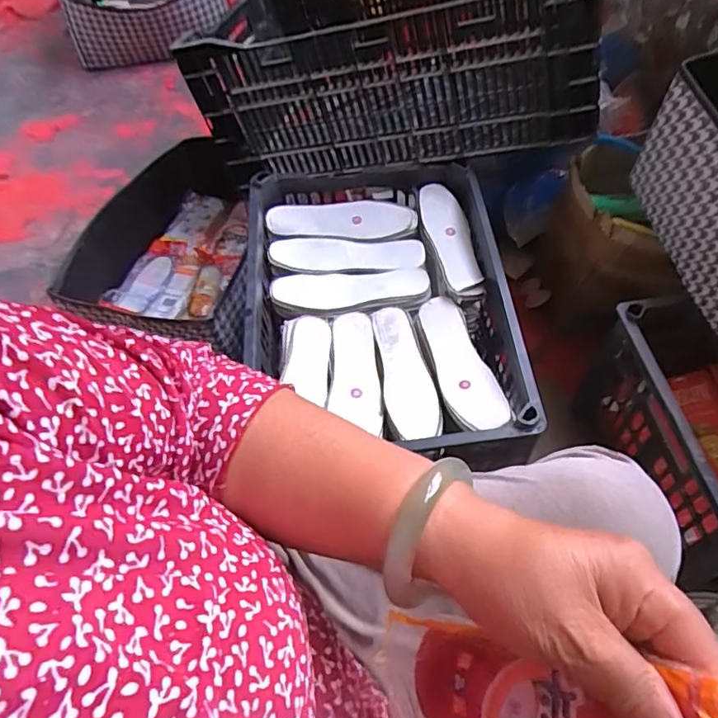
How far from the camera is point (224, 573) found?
0.249 meters

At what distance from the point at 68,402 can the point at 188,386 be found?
0.088 meters

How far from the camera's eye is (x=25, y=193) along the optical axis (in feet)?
4.682

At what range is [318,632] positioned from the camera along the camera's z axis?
1.025 ft

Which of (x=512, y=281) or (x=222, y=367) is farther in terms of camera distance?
(x=512, y=281)

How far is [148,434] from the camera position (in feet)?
0.916

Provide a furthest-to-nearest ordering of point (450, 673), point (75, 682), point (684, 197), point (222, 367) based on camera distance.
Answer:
point (684, 197) > point (222, 367) > point (450, 673) > point (75, 682)

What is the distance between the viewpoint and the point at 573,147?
86.5cm

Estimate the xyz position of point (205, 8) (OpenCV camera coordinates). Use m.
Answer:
(-0.440, -1.019, 1.697)

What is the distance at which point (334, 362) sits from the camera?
779 millimetres

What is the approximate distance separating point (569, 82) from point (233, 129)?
1.753 feet

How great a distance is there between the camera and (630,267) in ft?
2.666

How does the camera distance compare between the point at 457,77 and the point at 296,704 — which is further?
the point at 457,77

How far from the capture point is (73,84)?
180.1 cm

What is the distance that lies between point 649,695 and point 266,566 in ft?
0.565

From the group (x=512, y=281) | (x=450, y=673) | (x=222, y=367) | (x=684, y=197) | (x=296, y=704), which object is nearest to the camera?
(x=296, y=704)

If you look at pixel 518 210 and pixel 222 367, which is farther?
pixel 518 210

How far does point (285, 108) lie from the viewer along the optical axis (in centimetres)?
94.5

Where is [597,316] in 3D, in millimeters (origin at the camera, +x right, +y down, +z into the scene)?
(397, -71, 898)

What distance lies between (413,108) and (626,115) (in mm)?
379

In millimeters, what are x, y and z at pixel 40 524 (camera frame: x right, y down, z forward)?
(-104, 54, 190)

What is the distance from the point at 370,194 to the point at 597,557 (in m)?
0.792

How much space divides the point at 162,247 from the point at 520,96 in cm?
73.2
